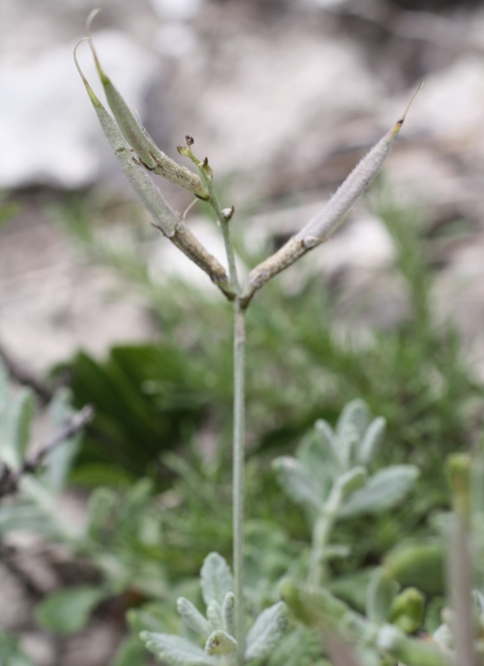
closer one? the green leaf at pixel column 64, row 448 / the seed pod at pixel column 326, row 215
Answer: the seed pod
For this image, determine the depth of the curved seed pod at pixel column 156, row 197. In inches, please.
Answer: 5.6 in
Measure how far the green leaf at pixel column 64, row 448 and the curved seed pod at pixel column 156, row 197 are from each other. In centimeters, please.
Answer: 11.4 cm
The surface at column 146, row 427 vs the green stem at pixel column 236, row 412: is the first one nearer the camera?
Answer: no
